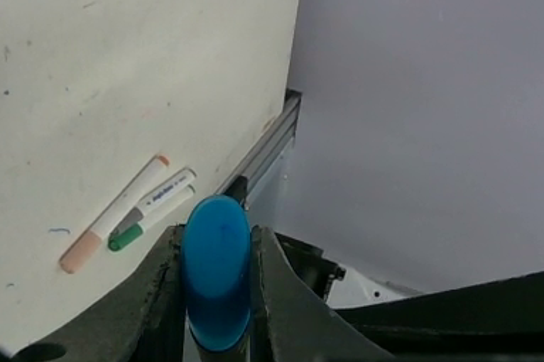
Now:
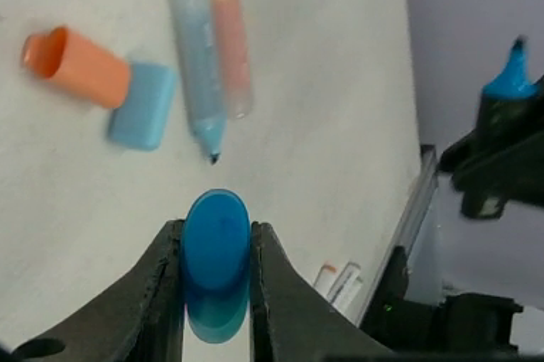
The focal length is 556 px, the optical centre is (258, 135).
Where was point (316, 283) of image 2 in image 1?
[145, 170]
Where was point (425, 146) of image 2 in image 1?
[291, 92]
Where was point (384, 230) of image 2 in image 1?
[230, 152]
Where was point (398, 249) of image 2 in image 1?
[241, 178]
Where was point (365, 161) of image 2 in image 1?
[229, 66]
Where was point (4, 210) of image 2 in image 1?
out of view
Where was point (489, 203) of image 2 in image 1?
moved
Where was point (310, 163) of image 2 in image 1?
[167, 30]
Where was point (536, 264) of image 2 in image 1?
[367, 231]
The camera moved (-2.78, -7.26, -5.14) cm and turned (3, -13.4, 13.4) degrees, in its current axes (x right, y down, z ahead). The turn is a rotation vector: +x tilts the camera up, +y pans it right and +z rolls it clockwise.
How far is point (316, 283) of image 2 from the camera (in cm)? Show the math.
Same point in image 1: (145, 170)
Lens distortion: small
With the camera's turn undone = (145, 170) rotated by (-3, 13.4, -13.4) degrees = (290, 208)
Parallax in y = 208 - 283 = -75 px
Pixels from centre = 208 - 135 = 73 px
Depth = (focal length · move down - pixels from centre · move ahead) / parallax = (556 · (-7.26) - 73 · (-5.14)) / (-75) = (-4036.56 - (-375.22)) / (-75) = -3661.34 / (-75) = 48.8 cm
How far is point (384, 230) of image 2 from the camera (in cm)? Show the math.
Same point in image 1: (230, 152)
Lens distortion: small
With the camera's turn undone = (230, 152) rotated by (-3, 13.4, -13.4) degrees = (368, 172)
Parallax in y = 172 - 230 = -58 px
Pixels from centre = 172 - 135 = 37 px
Depth = (focal length · move down - pixels from centre · move ahead) / parallax = (556 · (-7.26) - 37 · (-5.14)) / (-58) = (-4036.56 - (-190.18)) / (-58) = -3846.38 / (-58) = 66.3 cm
